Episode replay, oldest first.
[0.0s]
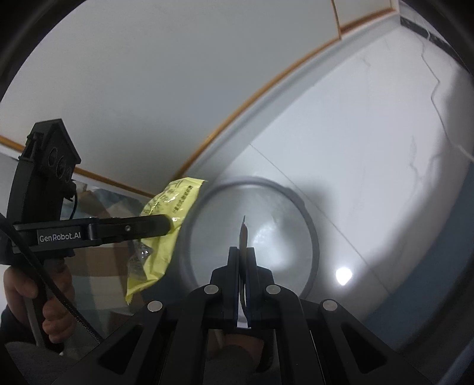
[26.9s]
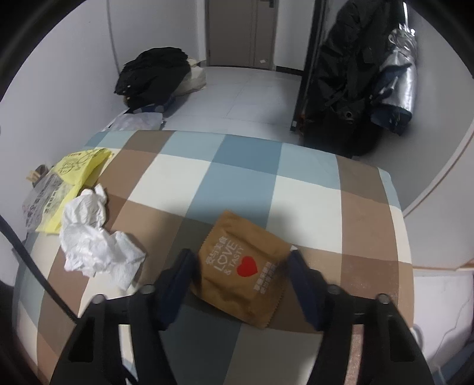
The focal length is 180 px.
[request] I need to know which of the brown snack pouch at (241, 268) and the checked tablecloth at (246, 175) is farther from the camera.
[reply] The checked tablecloth
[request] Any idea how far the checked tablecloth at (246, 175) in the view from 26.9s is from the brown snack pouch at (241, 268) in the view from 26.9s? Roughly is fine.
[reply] 8 cm
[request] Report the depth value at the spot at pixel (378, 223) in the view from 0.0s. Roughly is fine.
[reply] 33 cm
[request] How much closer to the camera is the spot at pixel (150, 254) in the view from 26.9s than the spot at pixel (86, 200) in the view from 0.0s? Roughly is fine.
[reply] 19 cm
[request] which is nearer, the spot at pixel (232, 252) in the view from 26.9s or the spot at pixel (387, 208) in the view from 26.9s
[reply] The spot at pixel (232, 252) in the view from 26.9s
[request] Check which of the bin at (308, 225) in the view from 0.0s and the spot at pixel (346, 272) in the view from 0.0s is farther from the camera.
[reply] The spot at pixel (346, 272) in the view from 0.0s
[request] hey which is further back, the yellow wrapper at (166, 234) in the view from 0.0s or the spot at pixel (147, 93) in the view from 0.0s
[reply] The spot at pixel (147, 93) in the view from 0.0s
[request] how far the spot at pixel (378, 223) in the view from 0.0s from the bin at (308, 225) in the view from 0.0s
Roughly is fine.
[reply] 27 cm
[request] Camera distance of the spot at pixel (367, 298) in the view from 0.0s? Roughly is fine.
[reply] 31 cm
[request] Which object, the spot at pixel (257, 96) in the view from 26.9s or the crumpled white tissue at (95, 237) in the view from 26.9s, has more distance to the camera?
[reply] The spot at pixel (257, 96) in the view from 26.9s
